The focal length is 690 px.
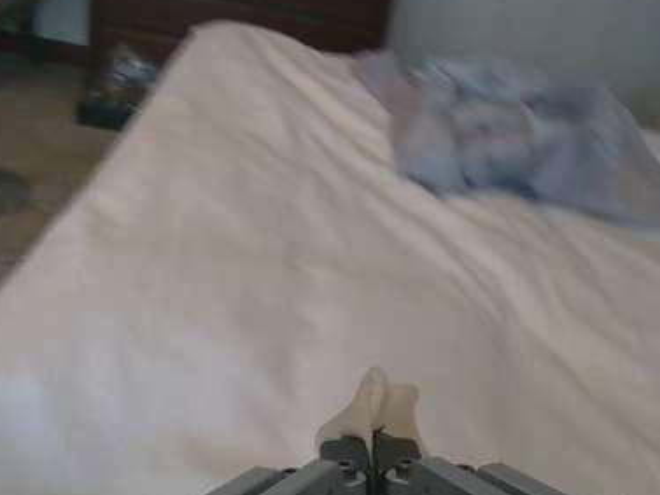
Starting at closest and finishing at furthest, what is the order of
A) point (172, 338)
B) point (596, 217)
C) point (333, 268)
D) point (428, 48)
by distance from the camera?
1. point (172, 338)
2. point (333, 268)
3. point (596, 217)
4. point (428, 48)

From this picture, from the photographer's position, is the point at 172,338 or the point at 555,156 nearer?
the point at 172,338

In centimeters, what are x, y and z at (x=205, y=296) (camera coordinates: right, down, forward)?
(-8.6, 3.5, 48.1)

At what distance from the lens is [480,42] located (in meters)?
3.265

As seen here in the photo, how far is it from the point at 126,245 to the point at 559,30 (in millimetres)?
3153

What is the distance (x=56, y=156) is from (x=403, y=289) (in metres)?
1.995

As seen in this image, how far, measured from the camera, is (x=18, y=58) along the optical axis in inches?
123.98

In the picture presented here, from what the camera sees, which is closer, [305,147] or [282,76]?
[305,147]

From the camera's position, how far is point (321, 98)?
3.508ft

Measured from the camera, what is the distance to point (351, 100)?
3.563 ft

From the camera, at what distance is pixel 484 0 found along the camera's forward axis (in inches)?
125.72

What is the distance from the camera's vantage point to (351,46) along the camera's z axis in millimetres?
2767

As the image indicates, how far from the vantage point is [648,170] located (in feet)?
3.176

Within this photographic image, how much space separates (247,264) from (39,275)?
15.1cm

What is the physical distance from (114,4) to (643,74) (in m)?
2.418

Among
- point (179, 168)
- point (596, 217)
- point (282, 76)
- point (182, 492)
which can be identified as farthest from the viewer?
point (282, 76)

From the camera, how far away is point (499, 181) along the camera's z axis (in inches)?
33.18

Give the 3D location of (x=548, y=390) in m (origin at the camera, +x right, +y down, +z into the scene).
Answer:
(0.154, 0.101, 0.480)

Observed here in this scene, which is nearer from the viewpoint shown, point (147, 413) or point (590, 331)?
point (147, 413)

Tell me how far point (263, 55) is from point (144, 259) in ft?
2.522

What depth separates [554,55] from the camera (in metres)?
3.310

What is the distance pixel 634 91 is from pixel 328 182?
3.103 m

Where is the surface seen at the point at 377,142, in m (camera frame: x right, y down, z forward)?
(0.063, -0.135, 0.912)
